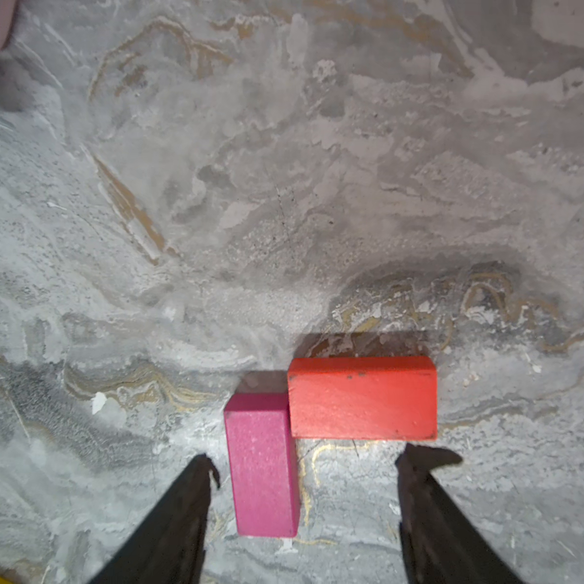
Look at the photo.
Before grasping the pink block near (262, 448), should you move the gripper right? True or false?
false
Forward gap along the approach axis between gripper tips and the pink block near (262, 448) (inches)?
1.4 inches
Along the gripper's axis, how far is the red block near (355, 398) ahead of the jaws (inches)?
1.5 inches
